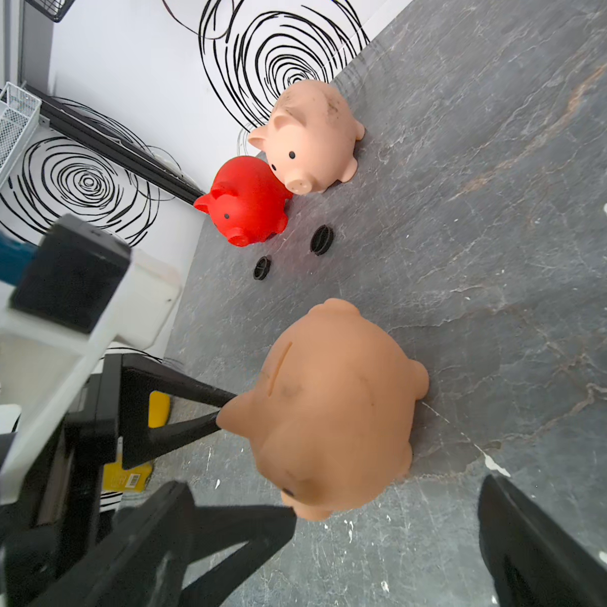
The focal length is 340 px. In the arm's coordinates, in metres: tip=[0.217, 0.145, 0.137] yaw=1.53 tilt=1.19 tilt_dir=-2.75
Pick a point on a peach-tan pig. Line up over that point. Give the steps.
Peach-tan pig: at (333, 410)
Spot straight below the gripper: (534, 512)
Error right in the picture ~ -0.058 m
Error up in the picture ~ 0.042 m
Picture right, in the arm's axes = (cos(yaw), sin(yaw)) = (cos(1.53), sin(1.53)) = (0.041, 0.999)
Picture up, in the arm's axes = (-sin(yaw), cos(yaw)) = (-0.999, 0.041)
Move = error right * picture right + error up * picture up = -0.058 * (0.041, 0.999) + 0.042 * (-0.999, 0.041) = (-0.044, -0.056) m
Goal = tip + move = (0.217, 0.145) + (-0.044, -0.056) = (0.173, 0.089) m
Distance to move = sqrt((-0.044)**2 + (-0.056)**2) = 0.071 m
Lined up before moving (within 0.02 m)? 0.071 >= 0.02, so no
